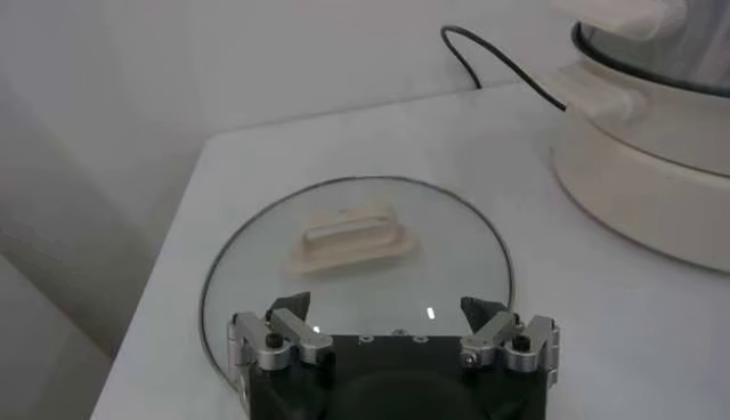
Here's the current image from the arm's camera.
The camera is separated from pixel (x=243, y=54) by 53.9cm.
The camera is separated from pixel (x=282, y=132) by 57.8cm.
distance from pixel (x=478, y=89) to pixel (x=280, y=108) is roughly 32.7cm
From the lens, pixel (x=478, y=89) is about 62.1cm away.
